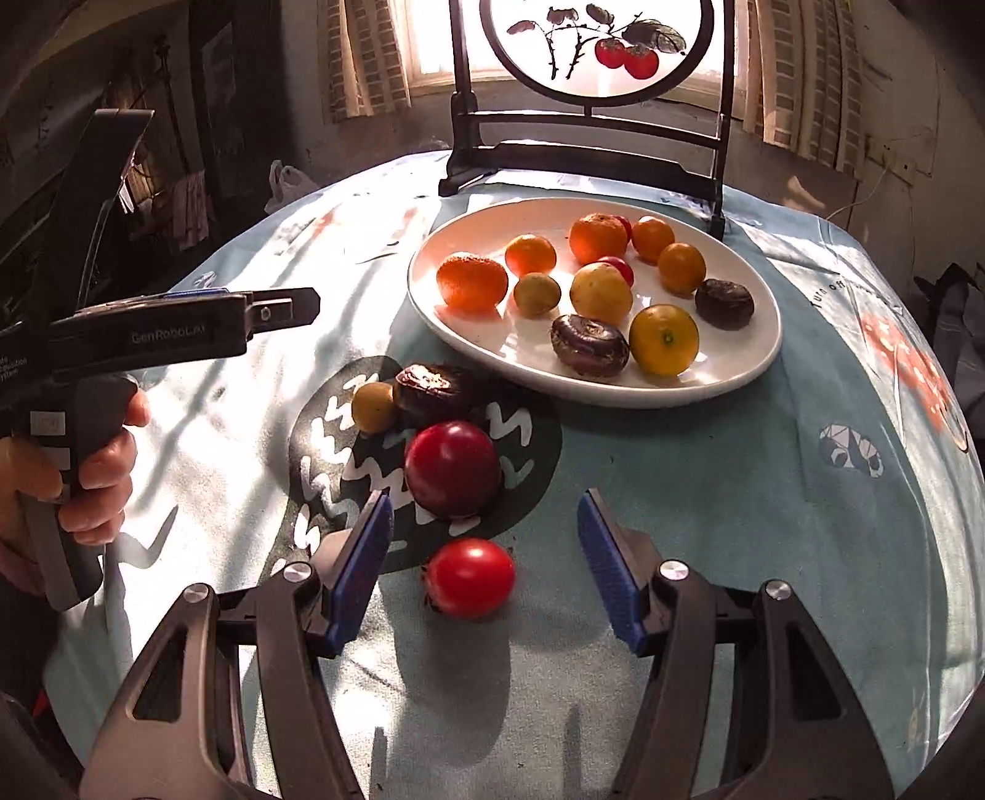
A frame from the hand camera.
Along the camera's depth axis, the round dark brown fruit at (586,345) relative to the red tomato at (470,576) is farther.
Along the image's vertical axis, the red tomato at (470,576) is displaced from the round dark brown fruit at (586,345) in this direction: down.
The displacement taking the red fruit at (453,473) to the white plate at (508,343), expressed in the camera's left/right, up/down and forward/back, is 0.024 m right, 0.060 m up and 0.078 m forward.
